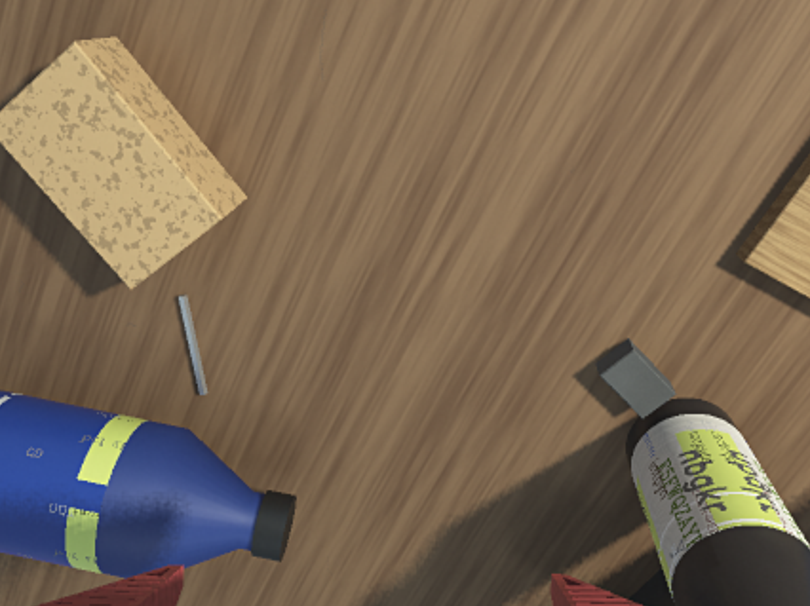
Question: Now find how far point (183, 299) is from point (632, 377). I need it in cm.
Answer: 20.4 centimeters

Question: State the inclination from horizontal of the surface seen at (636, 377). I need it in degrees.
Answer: 0 deg

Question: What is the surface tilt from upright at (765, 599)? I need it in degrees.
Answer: 22 deg

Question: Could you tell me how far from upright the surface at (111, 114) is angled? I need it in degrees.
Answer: 90 deg

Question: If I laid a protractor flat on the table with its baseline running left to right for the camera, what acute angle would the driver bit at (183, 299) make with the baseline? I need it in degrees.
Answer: 84 deg

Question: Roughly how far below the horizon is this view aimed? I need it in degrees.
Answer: 68 deg

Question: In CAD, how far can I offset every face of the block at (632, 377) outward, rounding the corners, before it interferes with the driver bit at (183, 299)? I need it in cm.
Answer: 18.4 centimeters

